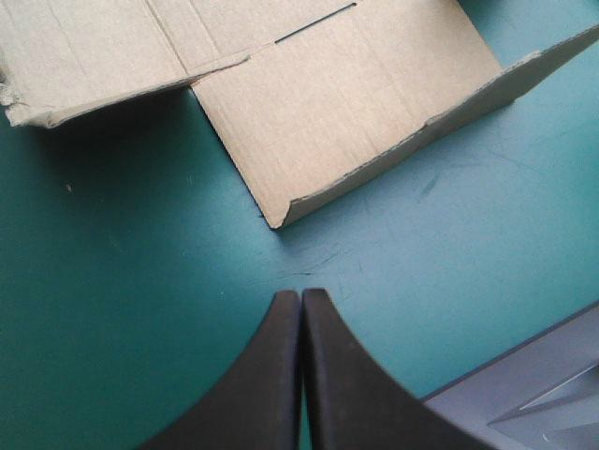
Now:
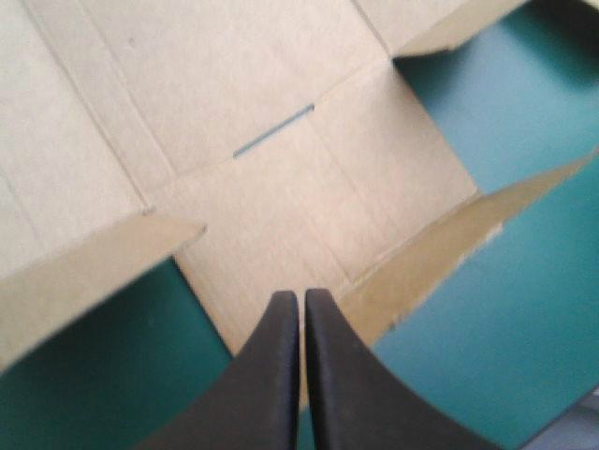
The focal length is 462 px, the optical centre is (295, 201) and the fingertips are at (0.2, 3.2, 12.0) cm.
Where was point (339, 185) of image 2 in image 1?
[376, 74]
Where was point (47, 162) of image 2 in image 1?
[103, 29]
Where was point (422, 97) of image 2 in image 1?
[466, 4]
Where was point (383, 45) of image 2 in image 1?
out of view
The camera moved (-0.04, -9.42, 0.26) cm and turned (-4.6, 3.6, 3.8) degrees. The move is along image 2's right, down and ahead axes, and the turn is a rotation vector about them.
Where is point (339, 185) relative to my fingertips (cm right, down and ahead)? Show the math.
Match in image 1: (376, 74)
Lens distortion: small
Without the rotation = (376, 74) rotated by (4.6, -3.6, -3.8) degrees = (338, 30)
Shift in y = 30 - 185 = -155 px
Pixels from centre = 30 - 201 = -171 px
Depth = (focal length * move down - pixels from centre * move ahead) / shift = (462 * (-9.42) - (-171) * 0.26) / (-155) = (-4352.04 - (-44.46)) / (-155) = -4307.58 / (-155) = 27.8 cm
Right of the camera = (x - centre x) * depth / focal length = (339 - 295) * 27.8 / 462 = 2.6 cm
Down from the camera = (y - centre y) * depth / focal length = (185 - 201) * 27.8 / 462 = -1.0 cm
From the fingertips = (right, down, depth) - fingertips = (2.6, -1.0, 27.8) - (0.2, 3.2, 12.0) = (2.4, -4.2, 15.8) cm
Between the fingers? no
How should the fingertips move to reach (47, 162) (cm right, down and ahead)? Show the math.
Match in image 1: (103, 29)
Lens distortion: small
Without the rotation = (103, 29) rotated by (4.6, -3.6, -3.8) degrees = (48, -5)
Shift in y = -5 - 162 = -167 px
Pixels from centre = -5 - 201 = -206 px
Depth = (focal length * move down - pixels from centre * move ahead) / shift = (462 * (-9.42) - (-206) * 0.26) / (-167) = (-4352.04 - (-53.56)) / (-167) = -4298.48 / (-167) = 25.7 cm
Right of the camera = (x - centre x) * depth / focal length = (47 - 295) * 25.7 / 462 = -13.8 cm
Down from the camera = (y - centre y) * depth / focal length = (162 - 201) * 25.7 / 462 = -2.2 cm
From the fingertips = (right, down, depth) - fingertips = (-13.8, -2.2, 25.7) - (0.2, 3.2, 12.0) = (-14.0, -5.4, 13.7) cm
Between the fingers? no
